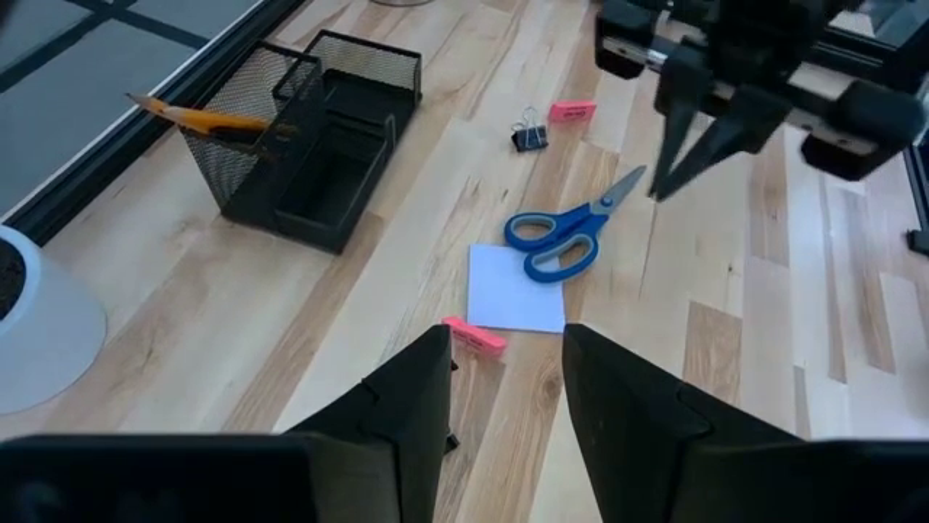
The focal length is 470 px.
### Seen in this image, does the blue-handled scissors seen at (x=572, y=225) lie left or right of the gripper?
Right

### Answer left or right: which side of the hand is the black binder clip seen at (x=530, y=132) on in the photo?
Right

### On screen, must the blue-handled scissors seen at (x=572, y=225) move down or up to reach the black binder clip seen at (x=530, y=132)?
Up

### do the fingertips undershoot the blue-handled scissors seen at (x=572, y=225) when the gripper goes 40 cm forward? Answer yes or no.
No

